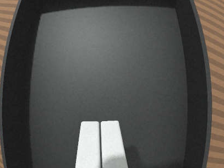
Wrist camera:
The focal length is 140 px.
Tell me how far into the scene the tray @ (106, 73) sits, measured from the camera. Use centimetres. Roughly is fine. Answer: 17 centimetres
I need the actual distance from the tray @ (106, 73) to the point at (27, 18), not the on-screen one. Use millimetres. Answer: 138 millimetres
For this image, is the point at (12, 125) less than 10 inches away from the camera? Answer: Yes
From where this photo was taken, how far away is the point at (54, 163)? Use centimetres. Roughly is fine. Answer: 16 centimetres
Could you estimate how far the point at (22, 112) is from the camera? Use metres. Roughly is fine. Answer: 0.16 metres
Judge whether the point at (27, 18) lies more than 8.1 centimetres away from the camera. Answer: Yes
